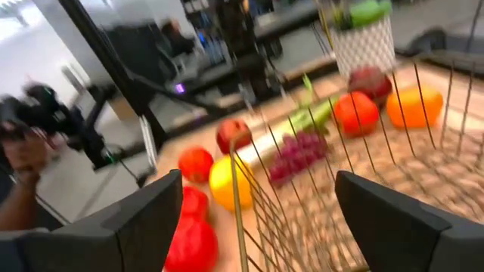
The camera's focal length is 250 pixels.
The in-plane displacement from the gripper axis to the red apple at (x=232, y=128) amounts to 3 centimetres left and 10 centimetres down.
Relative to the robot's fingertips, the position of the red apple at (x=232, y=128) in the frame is higher.
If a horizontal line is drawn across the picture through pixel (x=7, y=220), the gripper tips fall above it.
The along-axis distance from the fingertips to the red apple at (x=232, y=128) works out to 39 centimetres.
